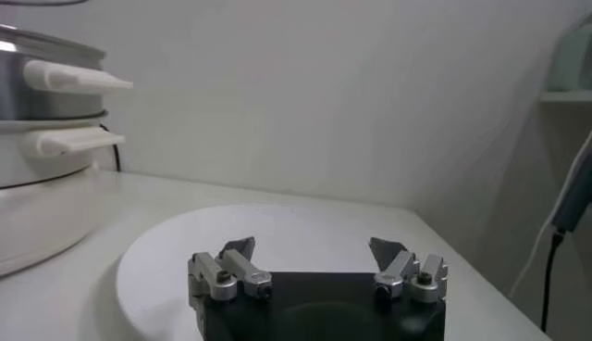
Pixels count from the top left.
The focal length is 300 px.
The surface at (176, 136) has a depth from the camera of 62.3 cm.
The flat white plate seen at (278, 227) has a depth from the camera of 45.7 cm.
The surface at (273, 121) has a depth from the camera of 62.3 cm.
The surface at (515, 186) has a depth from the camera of 67.8 cm.
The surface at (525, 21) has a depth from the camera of 58.9 cm.
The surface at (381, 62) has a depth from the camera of 60.0 cm.
